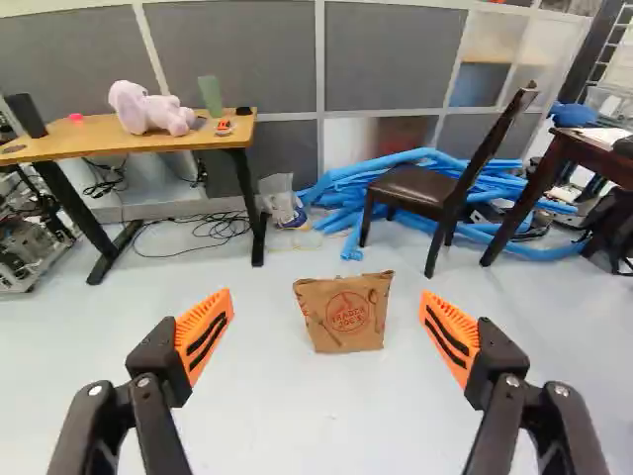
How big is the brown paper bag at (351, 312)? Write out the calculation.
True size ≈ 33.2 cm
Edge pixels: (303, 318), (386, 309)
Size in pixels = √((386 − 303)² + (318 − 309)²) = 83 px
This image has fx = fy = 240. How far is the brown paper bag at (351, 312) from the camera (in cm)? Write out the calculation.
Distance from the camera = focal length × true size ÷ size in pixels = 240 × 33.2 ÷ 83 = 96.0 cm
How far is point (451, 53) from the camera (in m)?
1.41
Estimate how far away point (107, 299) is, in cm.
121.4
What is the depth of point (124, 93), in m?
0.87
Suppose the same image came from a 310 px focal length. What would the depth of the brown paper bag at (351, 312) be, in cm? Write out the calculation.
Distance from the camera = focal length × true size ÷ size in pixels = 310 × 33.2 ÷ 83 = 124.0 cm
